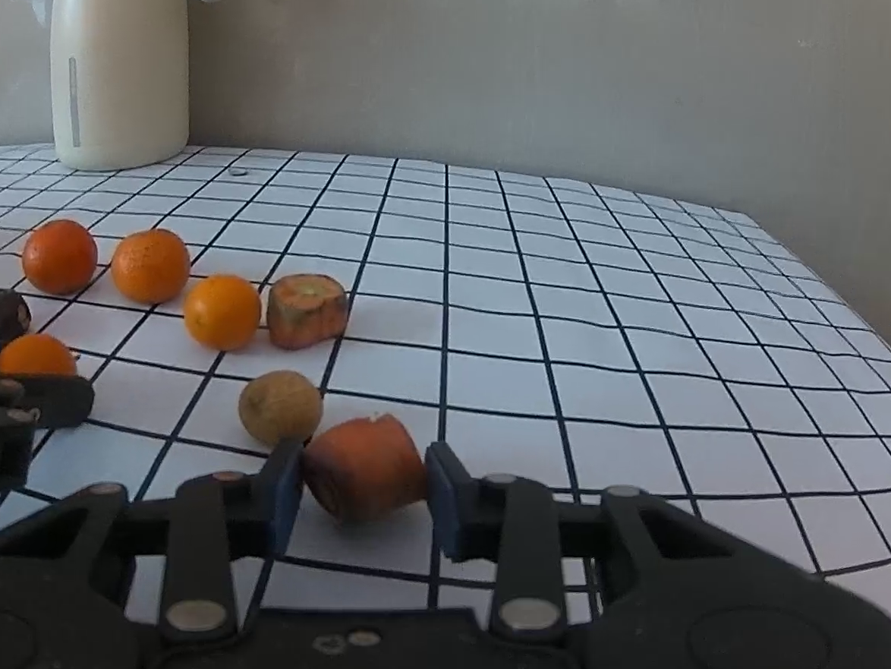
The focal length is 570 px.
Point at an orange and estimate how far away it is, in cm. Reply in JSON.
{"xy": [149, 267], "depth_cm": 25.6}
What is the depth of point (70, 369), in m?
0.192
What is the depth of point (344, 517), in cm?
14.0
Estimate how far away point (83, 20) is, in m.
0.391
